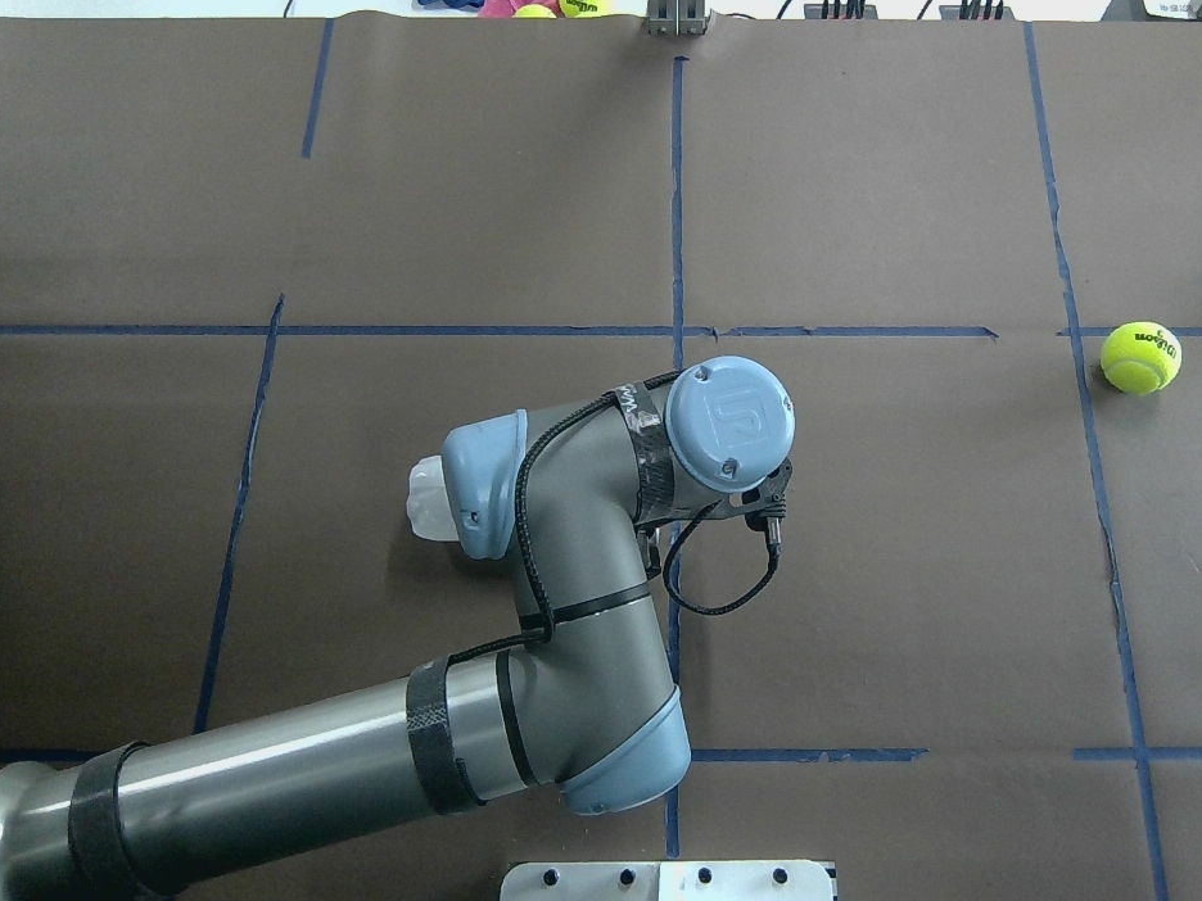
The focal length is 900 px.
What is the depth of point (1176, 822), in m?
0.740
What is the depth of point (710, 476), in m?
0.502
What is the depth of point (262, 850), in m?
0.456
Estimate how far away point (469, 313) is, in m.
0.900
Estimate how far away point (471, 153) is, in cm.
97.4
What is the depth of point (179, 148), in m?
0.974
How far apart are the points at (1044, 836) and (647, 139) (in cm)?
77.4
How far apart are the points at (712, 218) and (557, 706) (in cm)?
61.0
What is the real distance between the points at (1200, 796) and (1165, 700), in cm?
7.9
